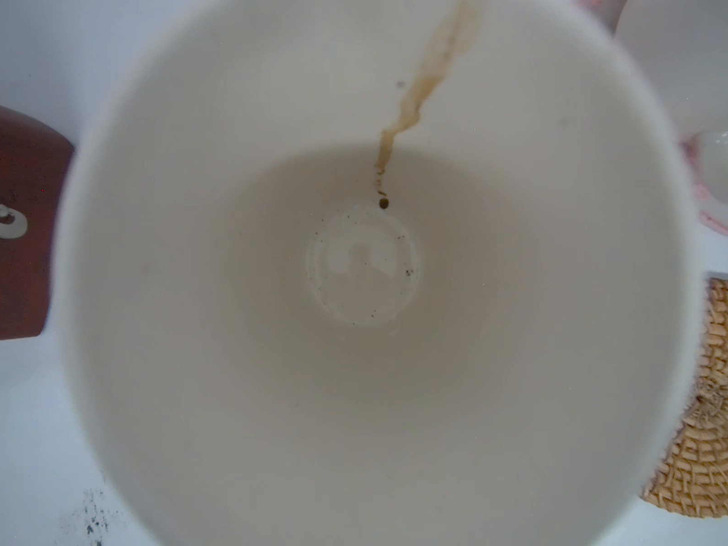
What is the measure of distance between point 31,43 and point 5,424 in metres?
0.205

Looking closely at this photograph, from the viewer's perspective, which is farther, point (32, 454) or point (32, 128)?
point (32, 454)

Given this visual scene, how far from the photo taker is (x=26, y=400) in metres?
0.173

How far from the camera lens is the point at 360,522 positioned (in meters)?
0.064

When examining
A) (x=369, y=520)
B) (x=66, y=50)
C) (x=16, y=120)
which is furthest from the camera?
(x=66, y=50)

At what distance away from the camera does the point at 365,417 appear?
0.304 ft

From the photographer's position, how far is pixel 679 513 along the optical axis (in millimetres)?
157

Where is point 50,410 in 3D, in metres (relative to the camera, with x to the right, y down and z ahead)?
(-0.181, 0.074, 0.173)

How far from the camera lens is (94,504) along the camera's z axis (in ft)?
0.573

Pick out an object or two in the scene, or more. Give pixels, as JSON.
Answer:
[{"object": "stained mug", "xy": [347, 354]}]

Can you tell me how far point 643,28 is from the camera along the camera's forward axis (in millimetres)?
146

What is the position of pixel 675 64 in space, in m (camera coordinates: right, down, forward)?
(0.146, -0.092, 0.146)

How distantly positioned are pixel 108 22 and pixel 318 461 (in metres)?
0.230

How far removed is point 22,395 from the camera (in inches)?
6.82

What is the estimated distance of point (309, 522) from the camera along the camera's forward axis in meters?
0.061

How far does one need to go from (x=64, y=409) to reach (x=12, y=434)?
3.7 centimetres

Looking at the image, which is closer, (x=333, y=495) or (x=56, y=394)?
(x=333, y=495)
